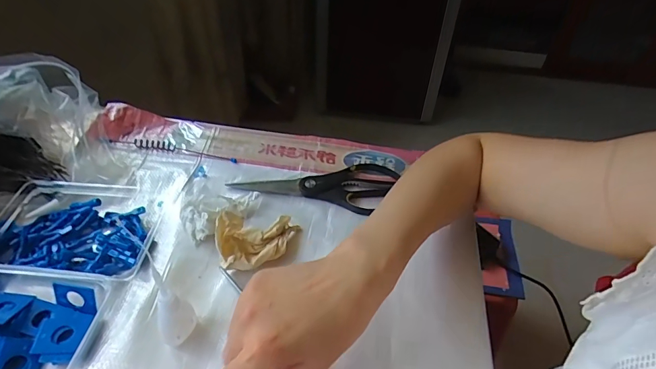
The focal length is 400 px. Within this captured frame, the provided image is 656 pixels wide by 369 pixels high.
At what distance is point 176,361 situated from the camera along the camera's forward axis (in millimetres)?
358

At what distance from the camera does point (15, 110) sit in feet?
1.70

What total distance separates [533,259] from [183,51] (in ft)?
4.25

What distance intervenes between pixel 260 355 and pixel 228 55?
1.46 meters

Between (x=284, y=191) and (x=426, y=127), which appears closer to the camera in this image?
(x=284, y=191)

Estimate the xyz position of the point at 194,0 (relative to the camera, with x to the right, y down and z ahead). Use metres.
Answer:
(-0.441, -0.610, 1.317)

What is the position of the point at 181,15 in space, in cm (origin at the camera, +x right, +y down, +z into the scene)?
(-49.2, -56.6, 133.4)

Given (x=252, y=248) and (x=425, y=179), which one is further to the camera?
(x=252, y=248)

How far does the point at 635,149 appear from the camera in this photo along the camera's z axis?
29.9 centimetres

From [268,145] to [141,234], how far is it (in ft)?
0.70

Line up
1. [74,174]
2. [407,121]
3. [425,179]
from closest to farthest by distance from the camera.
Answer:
[425,179]
[74,174]
[407,121]

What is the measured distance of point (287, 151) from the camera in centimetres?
57.3

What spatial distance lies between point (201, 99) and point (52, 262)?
1.31 metres

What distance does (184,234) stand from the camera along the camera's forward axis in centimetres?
44.4

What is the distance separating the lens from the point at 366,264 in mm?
296

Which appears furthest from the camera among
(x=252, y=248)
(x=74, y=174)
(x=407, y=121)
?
(x=407, y=121)

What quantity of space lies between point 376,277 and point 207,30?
1369 mm

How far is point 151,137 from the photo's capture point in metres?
0.58

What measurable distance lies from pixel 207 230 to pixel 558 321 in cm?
65.5

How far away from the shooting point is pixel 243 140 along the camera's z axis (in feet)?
1.93

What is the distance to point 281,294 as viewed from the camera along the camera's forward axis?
275 mm

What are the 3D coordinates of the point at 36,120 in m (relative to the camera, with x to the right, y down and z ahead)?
(-0.380, -0.083, 0.518)

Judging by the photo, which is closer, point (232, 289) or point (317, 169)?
point (232, 289)
